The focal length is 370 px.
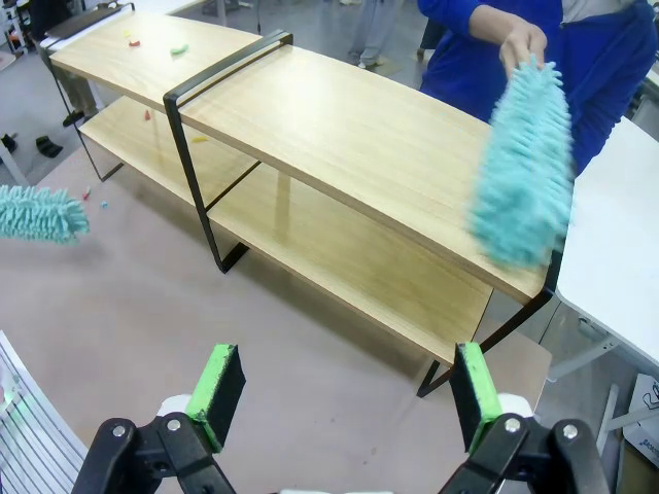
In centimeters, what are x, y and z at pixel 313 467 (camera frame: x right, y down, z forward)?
(-2.4, 31.1, 48.1)

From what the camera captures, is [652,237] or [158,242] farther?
[652,237]

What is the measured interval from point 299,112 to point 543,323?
1.717 m

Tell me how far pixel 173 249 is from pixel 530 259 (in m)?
0.604

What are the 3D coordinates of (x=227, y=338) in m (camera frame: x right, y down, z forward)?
(-0.168, 0.137, 0.581)

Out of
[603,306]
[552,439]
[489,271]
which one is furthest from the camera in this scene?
[603,306]

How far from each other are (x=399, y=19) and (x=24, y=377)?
442.4cm

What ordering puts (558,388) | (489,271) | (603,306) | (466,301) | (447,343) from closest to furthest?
(489,271), (447,343), (466,301), (603,306), (558,388)

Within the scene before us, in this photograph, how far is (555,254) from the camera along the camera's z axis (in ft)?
0.894

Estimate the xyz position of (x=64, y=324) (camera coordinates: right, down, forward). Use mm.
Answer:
(-494, 131, 558)

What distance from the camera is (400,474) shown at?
1.577 feet

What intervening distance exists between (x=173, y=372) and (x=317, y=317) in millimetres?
256

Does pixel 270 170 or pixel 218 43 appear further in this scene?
pixel 270 170

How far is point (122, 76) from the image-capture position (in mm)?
408

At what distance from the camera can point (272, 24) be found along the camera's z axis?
2.969 m

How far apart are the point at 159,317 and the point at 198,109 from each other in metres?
0.379

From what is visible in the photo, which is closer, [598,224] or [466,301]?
[466,301]

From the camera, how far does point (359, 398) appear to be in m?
0.544

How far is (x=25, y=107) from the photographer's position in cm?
221.4

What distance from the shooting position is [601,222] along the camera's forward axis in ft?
2.641

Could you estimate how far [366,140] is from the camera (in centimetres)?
35.3

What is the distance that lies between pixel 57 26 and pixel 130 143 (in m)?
1.712

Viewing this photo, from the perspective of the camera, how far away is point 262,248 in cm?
49.1
